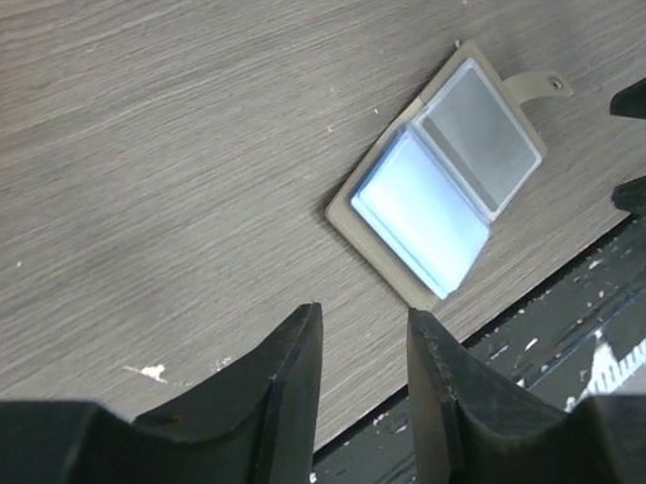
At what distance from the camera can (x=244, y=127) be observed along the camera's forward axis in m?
0.304

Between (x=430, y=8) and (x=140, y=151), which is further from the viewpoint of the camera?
(x=430, y=8)

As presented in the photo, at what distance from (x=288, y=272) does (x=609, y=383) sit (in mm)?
322

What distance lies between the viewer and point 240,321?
31.2cm

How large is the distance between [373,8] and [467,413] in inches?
12.20

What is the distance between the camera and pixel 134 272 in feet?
0.937

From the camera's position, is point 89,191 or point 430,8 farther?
point 430,8

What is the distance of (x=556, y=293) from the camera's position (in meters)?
0.422

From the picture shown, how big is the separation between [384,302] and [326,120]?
12.0cm

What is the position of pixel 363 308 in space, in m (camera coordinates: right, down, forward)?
(0.026, 0.042, 0.345)

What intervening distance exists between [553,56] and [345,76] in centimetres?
18.2

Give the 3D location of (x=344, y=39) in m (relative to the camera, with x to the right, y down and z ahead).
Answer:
(0.013, -0.120, 0.326)

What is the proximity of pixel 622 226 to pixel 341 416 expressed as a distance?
0.989ft

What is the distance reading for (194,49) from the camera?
0.290m

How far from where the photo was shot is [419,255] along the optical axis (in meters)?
0.339

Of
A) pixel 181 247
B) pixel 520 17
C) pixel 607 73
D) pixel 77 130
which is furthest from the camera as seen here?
pixel 607 73

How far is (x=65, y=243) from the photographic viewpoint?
10.69 inches

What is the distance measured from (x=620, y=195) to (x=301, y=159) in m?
0.174

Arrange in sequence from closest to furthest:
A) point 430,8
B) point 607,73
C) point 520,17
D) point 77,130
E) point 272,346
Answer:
point 272,346, point 77,130, point 430,8, point 520,17, point 607,73

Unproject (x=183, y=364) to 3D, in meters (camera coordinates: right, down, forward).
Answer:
(-0.074, 0.066, 0.300)

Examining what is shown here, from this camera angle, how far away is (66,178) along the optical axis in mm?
269

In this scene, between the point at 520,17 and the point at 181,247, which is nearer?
the point at 181,247

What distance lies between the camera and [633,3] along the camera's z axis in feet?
1.436
